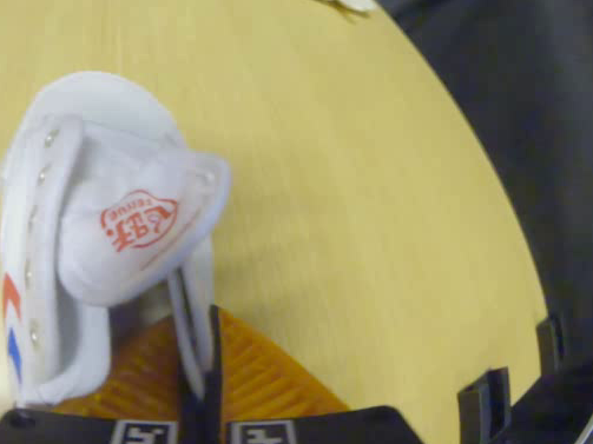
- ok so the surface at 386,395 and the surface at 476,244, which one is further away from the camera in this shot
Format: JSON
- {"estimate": "surface at 476,244"}
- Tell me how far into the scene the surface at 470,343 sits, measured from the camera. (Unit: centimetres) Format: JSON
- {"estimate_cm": 27.0}
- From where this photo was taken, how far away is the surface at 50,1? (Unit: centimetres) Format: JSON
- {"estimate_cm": 21.7}
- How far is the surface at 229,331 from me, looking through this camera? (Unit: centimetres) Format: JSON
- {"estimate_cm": 13.3}
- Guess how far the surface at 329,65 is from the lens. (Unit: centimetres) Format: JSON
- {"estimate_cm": 36.6}
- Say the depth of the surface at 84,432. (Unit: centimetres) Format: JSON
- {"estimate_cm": 6.3}
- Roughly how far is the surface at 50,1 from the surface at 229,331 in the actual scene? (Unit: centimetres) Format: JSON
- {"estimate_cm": 31.3}
